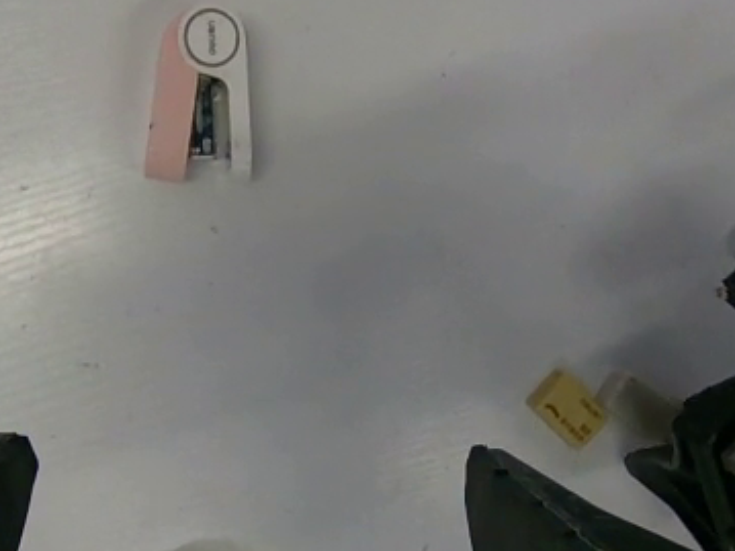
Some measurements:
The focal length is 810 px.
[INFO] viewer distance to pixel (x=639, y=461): 37.3 centimeters.
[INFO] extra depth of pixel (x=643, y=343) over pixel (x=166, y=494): 6.1 centimeters.
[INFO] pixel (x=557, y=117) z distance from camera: 37.8 centimeters.
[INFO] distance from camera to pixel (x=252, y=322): 34.4 centimeters.
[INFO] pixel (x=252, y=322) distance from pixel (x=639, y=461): 18.7 centimeters.
